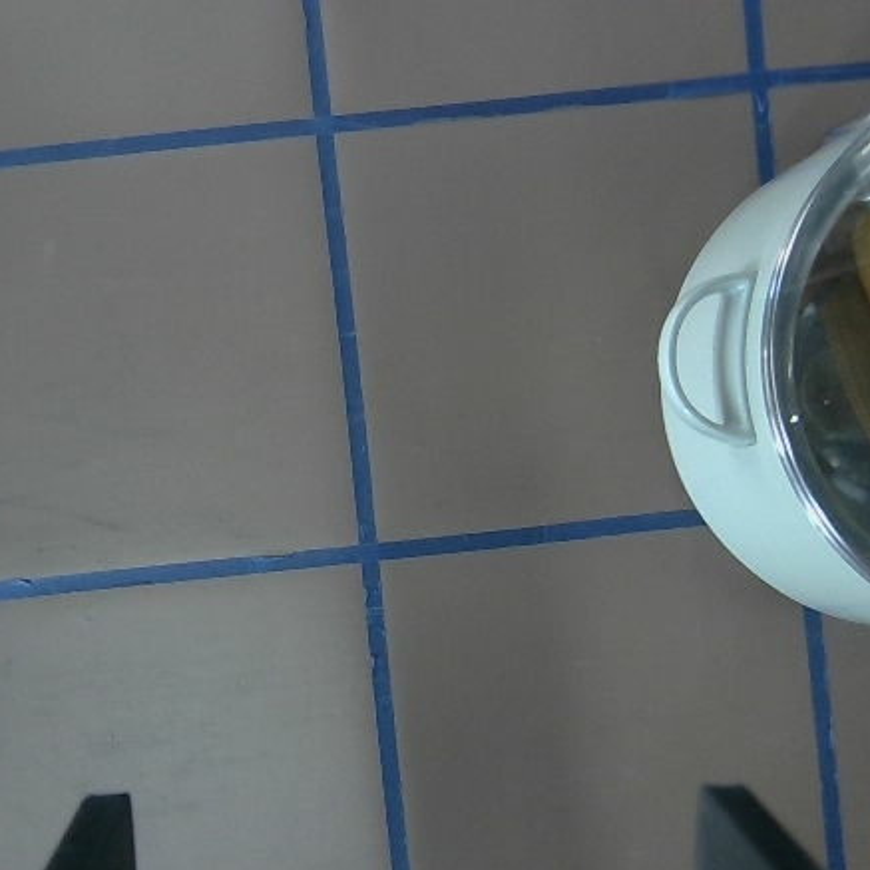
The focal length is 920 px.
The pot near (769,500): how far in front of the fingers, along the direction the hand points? 23.5 centimeters
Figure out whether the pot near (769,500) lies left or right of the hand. right
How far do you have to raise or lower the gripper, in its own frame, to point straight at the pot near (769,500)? up by 2.4 centimeters
